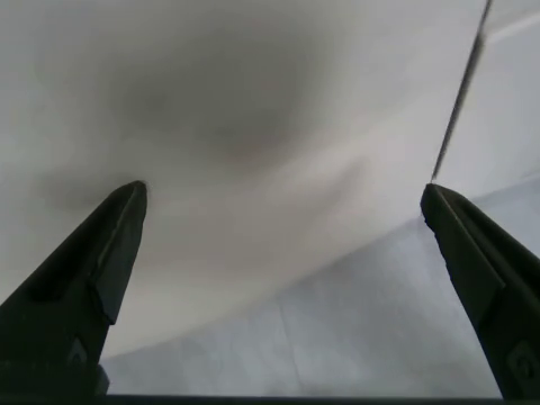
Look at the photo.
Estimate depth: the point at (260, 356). 27.5 in
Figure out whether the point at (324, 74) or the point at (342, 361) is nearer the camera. the point at (324, 74)
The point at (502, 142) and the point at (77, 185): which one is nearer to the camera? the point at (77, 185)
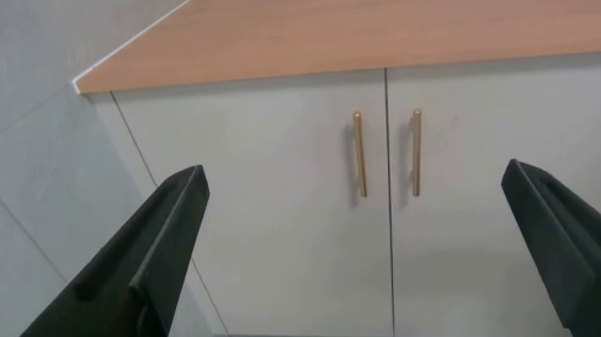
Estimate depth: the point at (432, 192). 25.4 in
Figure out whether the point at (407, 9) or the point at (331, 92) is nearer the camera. the point at (331, 92)
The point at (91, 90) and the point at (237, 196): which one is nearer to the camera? the point at (91, 90)
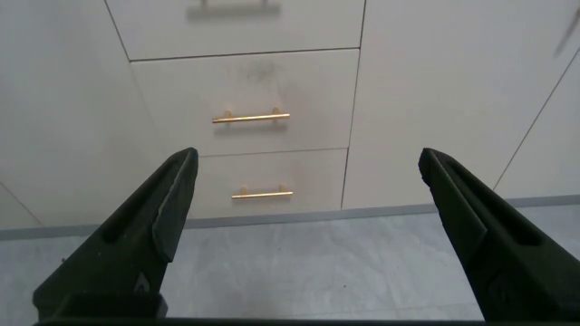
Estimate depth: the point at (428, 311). 29.1 in
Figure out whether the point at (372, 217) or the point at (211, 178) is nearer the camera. the point at (211, 178)
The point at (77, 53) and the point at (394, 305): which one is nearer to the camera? the point at (77, 53)
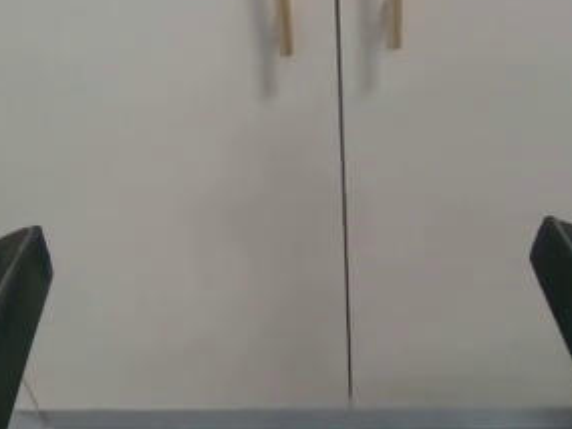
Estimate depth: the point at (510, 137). 23.2 in
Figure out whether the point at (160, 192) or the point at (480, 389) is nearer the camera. the point at (160, 192)
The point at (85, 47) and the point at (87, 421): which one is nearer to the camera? the point at (85, 47)
